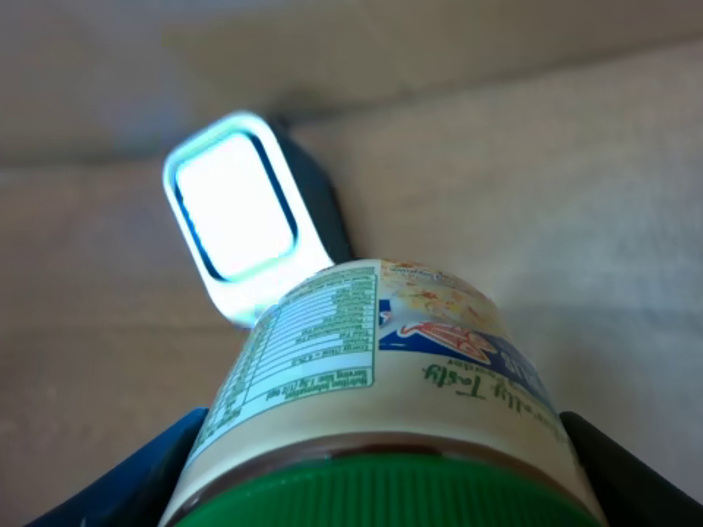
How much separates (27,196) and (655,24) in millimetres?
636

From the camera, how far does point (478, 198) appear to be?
314mm

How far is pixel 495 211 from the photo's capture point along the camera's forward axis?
0.306m

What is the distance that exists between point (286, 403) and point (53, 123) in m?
0.485

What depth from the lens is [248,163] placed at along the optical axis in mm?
304

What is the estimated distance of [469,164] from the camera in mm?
322

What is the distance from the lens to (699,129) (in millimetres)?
257

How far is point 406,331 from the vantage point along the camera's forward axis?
0.262 ft

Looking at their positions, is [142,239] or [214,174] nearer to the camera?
[214,174]

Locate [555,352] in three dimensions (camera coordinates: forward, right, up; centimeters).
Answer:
(27.2, 12.1, -5.2)

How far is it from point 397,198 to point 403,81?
81mm

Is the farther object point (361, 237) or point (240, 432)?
point (361, 237)

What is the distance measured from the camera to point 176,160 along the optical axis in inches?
12.87

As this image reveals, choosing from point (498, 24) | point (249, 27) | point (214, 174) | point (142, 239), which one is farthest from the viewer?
point (142, 239)

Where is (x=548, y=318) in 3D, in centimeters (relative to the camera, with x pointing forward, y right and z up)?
(27.7, 11.9, -3.3)

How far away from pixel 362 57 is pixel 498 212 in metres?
0.134

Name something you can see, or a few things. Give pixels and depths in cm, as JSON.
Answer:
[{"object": "green-capped bottle", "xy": [368, 359], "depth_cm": 7.5}]

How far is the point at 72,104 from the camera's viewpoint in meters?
0.413
